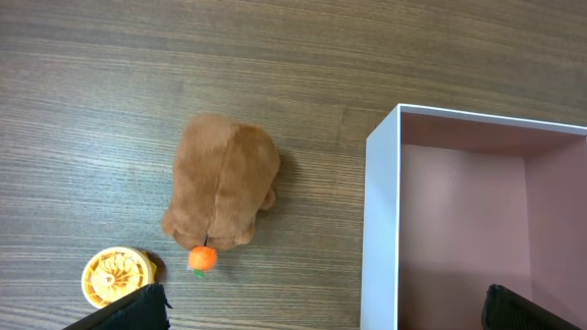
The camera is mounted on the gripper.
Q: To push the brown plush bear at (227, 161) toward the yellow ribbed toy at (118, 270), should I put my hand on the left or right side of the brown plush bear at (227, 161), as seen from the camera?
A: right
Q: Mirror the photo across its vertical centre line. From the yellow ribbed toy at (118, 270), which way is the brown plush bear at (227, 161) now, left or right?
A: left
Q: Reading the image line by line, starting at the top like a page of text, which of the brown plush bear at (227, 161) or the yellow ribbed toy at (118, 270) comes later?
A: the yellow ribbed toy
